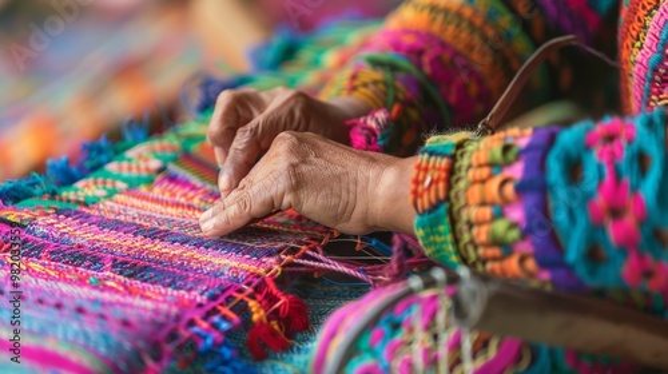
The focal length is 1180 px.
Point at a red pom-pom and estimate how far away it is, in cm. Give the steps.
Position in the image: (265, 339)
Edge pixels: (247, 341), (286, 339)
Size in pixels = √((286 − 247)² + (341 − 339)²) = 39 px
Actual size ≈ 2.6 cm
Depth = focal length × actual size ÷ size in pixels = 1180 × 2.6 ÷ 39 = 78.7 cm
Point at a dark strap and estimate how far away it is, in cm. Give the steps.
Position in the image: (525, 78)
Edge pixels: (476, 130), (579, 39)
Size in pixels = √((579 − 476)² + (130 − 39)²) = 137 px
Actual size ≈ 10.6 cm
Depth = focal length × actual size ÷ size in pixels = 1180 × 10.6 ÷ 137 = 91.3 cm
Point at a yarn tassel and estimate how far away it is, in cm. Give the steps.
Position in the image: (285, 309)
Edge pixels: (265, 279), (303, 330)
Size in pixels = √((303 − 265)² + (330 − 279)²) = 64 px
Actual size ≈ 4.3 cm
Depth = focal length × actual size ÷ size in pixels = 1180 × 4.3 ÷ 64 = 79.3 cm
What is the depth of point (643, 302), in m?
0.716
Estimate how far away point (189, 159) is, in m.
1.041
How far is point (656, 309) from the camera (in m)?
0.720
